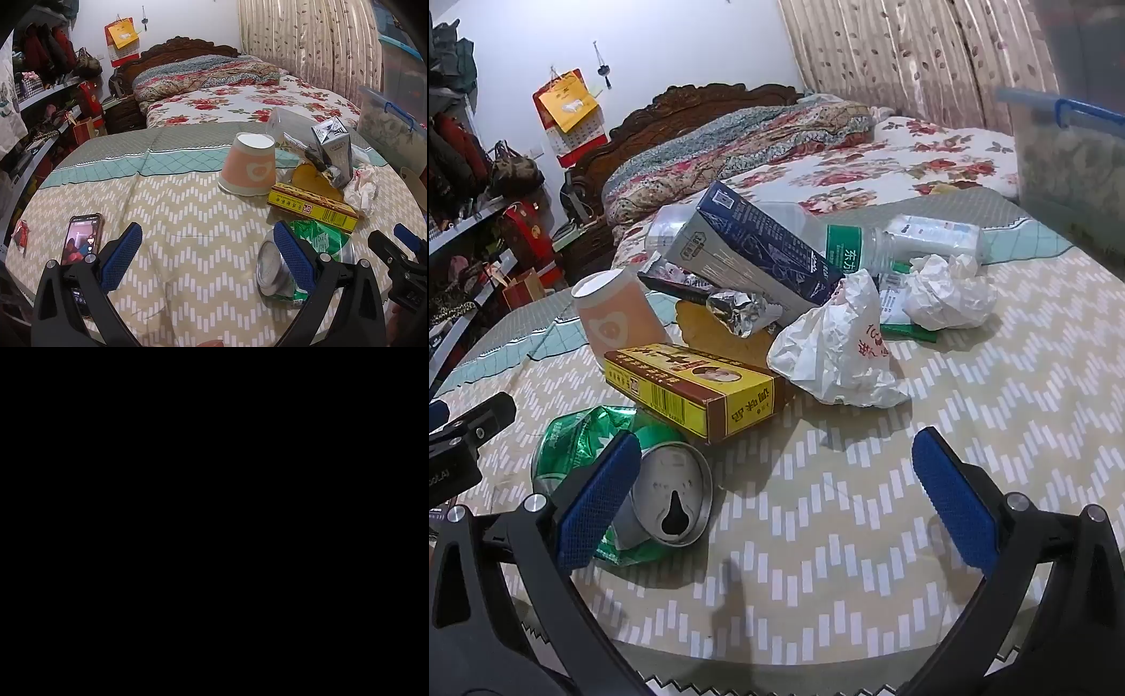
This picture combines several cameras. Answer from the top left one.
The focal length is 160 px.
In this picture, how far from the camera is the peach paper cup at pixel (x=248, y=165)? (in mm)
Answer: The camera is 204 mm from the peach paper cup at pixel (x=248, y=165).
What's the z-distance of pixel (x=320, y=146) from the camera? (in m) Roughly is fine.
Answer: Estimated at 0.17 m.
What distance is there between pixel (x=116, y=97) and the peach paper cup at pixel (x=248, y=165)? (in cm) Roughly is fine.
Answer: Roughly 197 cm in a straight line.
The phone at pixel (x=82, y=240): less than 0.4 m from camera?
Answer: Yes
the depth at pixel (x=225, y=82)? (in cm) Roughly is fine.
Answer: Somewhere near 123 cm.
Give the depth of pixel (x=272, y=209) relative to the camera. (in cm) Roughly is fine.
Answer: Close to 22 cm.
